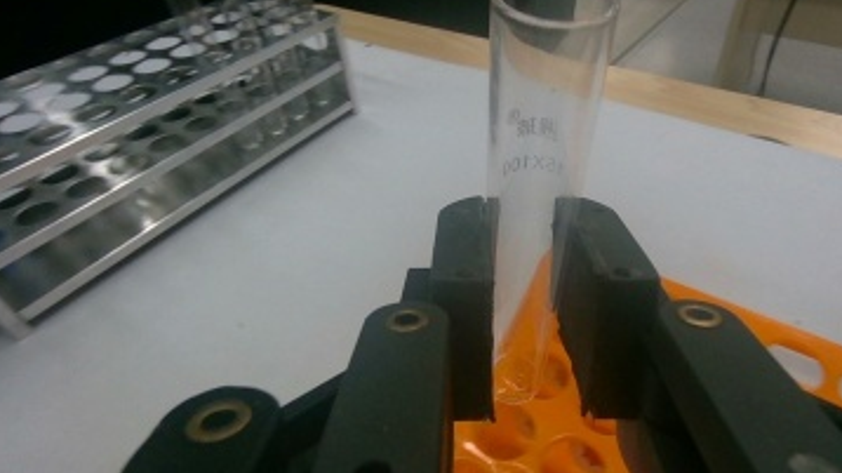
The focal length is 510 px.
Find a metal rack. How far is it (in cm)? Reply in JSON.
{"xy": [135, 125], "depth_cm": 25.3}
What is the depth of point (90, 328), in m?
0.246
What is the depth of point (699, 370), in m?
0.062
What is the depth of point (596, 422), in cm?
15.2
